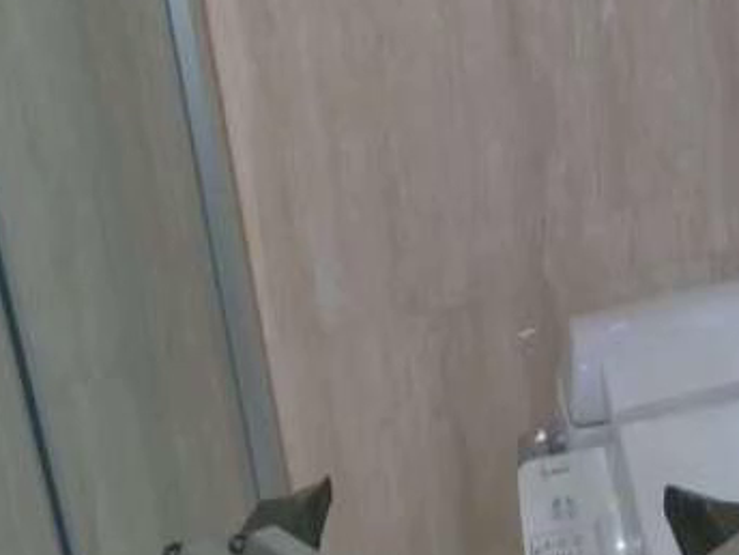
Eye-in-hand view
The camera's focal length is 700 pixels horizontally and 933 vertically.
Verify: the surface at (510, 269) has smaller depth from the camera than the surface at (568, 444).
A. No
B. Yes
A.
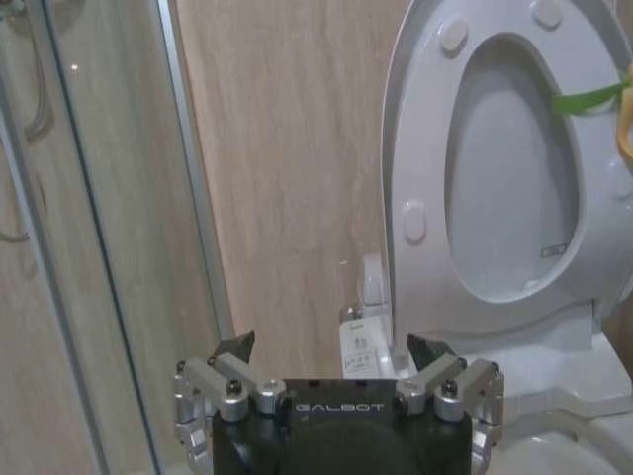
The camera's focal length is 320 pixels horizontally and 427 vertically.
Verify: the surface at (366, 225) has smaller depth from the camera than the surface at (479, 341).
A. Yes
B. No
B.
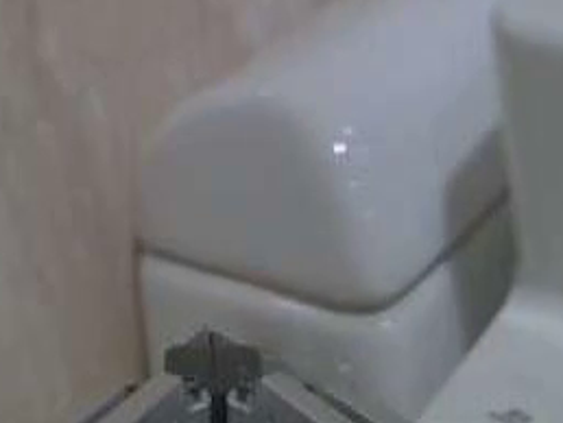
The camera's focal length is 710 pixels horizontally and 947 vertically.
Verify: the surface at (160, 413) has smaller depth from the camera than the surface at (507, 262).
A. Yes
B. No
A.
